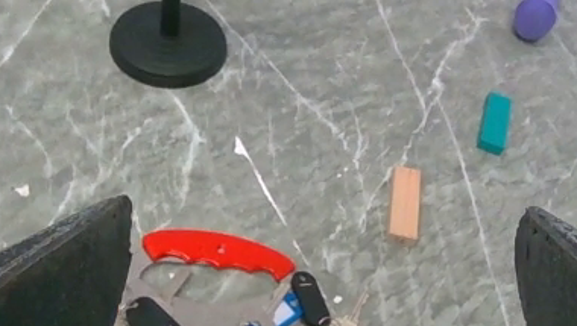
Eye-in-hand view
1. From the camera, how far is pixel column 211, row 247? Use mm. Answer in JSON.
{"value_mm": 520}
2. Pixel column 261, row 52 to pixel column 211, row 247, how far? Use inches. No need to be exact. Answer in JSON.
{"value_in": 9}
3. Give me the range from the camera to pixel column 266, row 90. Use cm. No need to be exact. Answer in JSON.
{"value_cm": 64}
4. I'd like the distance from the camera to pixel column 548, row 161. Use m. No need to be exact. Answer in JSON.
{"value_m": 0.65}
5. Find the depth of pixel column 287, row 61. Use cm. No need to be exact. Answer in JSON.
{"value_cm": 67}
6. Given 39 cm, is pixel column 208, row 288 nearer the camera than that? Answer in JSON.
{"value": false}
